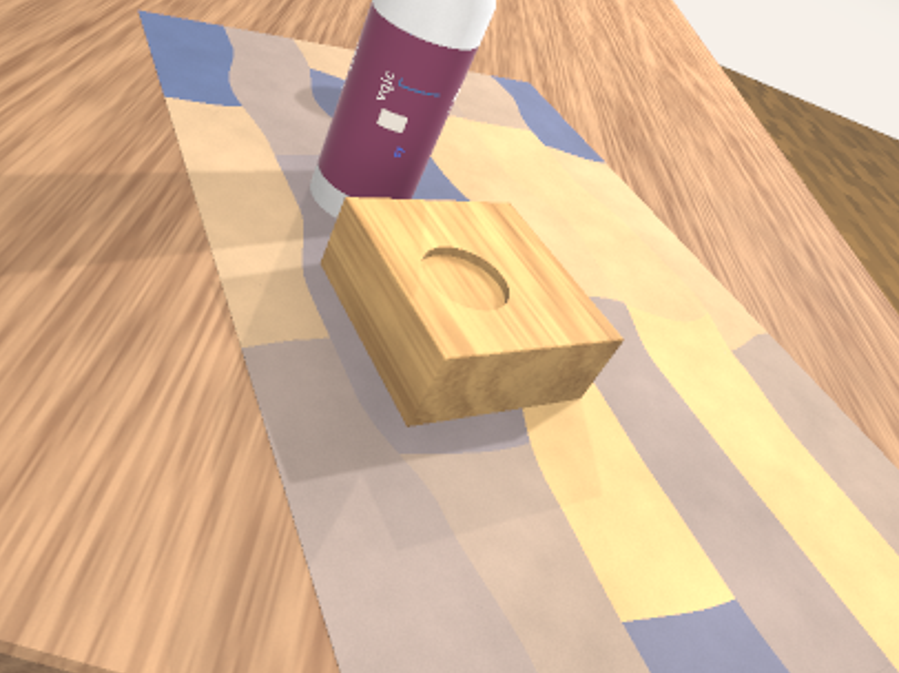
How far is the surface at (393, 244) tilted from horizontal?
1°
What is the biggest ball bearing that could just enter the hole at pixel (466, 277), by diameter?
4 cm
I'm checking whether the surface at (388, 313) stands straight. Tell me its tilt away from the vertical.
0°
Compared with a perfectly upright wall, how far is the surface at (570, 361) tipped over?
0°
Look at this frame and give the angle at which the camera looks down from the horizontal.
37°
